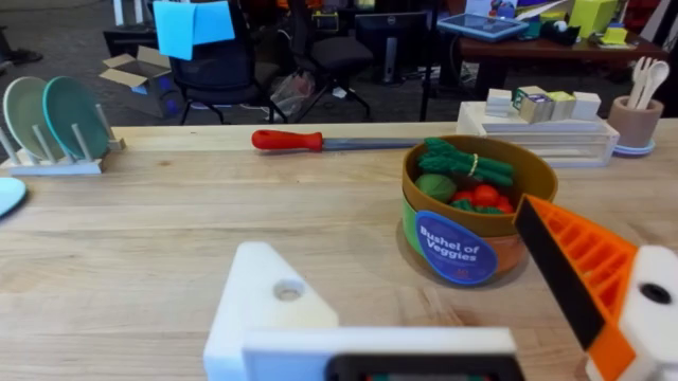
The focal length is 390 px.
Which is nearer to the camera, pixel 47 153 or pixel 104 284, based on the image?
pixel 104 284

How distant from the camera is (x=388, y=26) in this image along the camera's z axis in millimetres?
2962

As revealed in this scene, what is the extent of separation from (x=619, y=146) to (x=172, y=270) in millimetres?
612

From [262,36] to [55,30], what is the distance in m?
4.010

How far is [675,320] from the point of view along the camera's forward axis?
99 mm

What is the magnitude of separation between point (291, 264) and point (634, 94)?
542mm

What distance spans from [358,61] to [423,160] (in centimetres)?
216.7

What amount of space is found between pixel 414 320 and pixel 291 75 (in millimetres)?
2731

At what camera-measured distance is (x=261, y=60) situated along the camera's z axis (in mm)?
2702

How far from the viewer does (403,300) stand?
1.178 feet

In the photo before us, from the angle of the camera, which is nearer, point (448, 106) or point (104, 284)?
point (104, 284)

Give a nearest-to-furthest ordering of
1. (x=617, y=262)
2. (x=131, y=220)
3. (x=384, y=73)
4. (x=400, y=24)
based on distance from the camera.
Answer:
(x=617, y=262)
(x=131, y=220)
(x=400, y=24)
(x=384, y=73)

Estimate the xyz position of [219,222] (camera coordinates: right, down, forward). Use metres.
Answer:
(-0.137, 0.033, 0.454)

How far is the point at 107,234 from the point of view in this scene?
0.441m

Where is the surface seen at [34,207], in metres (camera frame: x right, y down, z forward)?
(-0.379, 0.017, 0.484)

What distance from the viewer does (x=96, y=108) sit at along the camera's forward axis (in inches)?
22.45

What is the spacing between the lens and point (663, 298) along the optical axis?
4.23 inches

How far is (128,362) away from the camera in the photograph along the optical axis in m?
0.314

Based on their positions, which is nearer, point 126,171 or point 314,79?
point 126,171

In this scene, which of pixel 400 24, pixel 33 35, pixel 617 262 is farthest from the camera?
pixel 33 35

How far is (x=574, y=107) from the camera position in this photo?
1.755ft

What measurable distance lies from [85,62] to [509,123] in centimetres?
447.8

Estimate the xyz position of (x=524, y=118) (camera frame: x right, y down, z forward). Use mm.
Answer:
(265, -107, 542)
